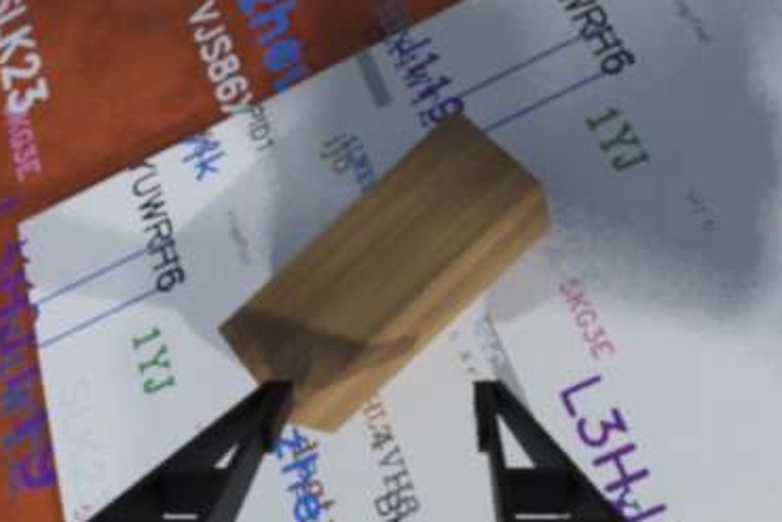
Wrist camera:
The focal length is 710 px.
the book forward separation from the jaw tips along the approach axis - 18 mm
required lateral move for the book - right
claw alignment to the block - 1 mm right / 18 mm up
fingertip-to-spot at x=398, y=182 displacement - 2 mm right / 33 mm up / 21 mm forward
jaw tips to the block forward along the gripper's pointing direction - 11 mm
